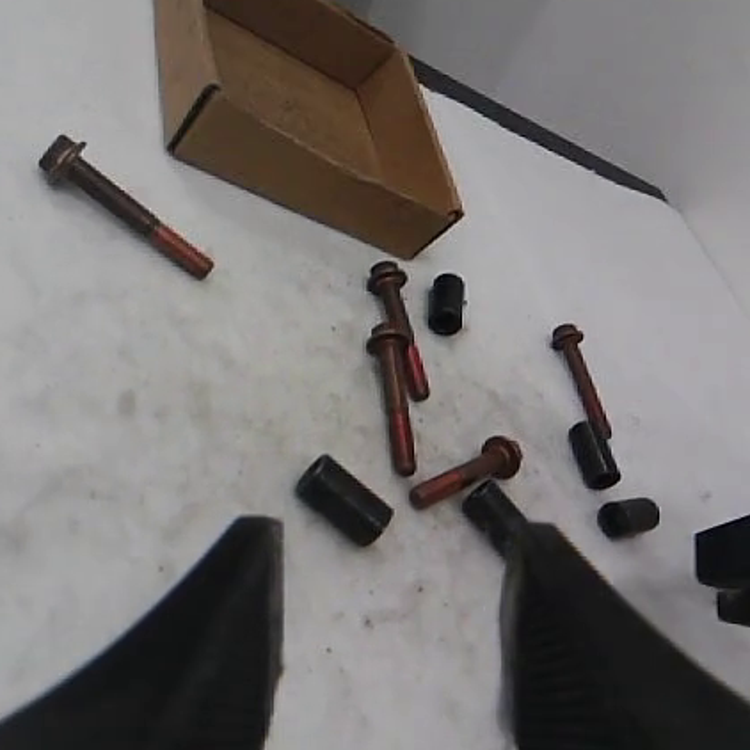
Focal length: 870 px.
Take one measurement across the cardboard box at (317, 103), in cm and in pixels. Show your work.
Physical size ~ 16.1 cm
Edge pixels: (157, 31), (444, 160)
Size in the image = sqrt((444 - 157)**2 + (160 - 31)**2) = 315 px
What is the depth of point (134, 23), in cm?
43.9
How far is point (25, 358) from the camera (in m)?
0.276
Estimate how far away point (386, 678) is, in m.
0.293
